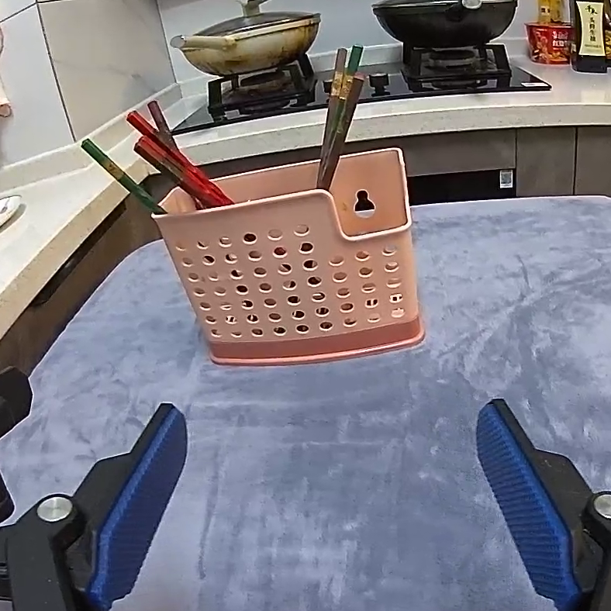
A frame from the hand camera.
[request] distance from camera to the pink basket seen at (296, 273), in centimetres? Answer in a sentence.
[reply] The camera is separated from the pink basket seen at (296, 273) by 34.1 cm.
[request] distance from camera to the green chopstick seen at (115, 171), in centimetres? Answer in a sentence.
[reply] The camera is separated from the green chopstick seen at (115, 171) by 30.5 cm.
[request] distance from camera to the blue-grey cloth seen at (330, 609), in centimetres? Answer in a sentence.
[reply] The camera is separated from the blue-grey cloth seen at (330, 609) by 21.5 cm.
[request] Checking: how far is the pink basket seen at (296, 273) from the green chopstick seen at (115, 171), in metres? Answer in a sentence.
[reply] distance from the pink basket seen at (296, 273) to the green chopstick seen at (115, 171) is roughly 0.149 m
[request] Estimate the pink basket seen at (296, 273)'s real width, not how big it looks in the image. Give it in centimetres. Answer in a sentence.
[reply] Side to side, the width of the pink basket seen at (296, 273) is about 17.5 cm.
